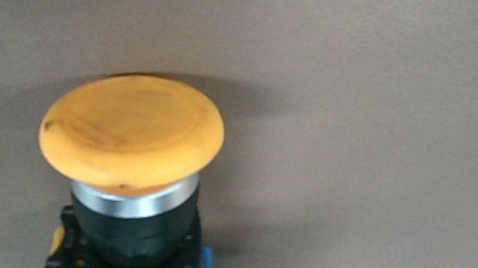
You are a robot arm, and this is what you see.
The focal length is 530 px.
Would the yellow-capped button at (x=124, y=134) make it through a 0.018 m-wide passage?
nope
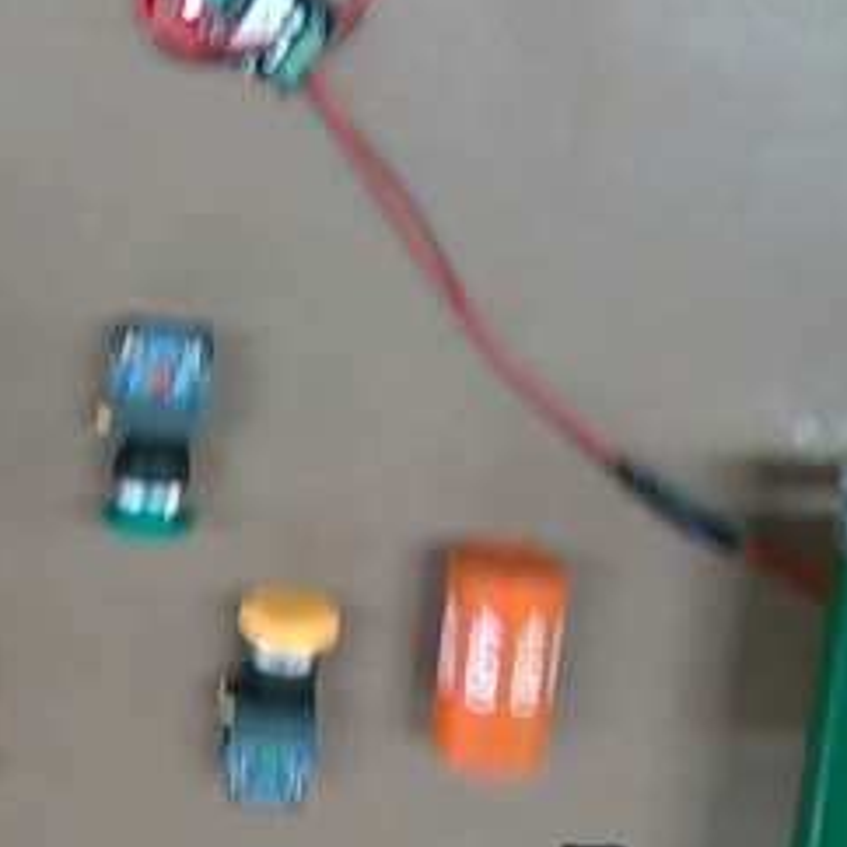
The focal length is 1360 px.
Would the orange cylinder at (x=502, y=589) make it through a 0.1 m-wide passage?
yep
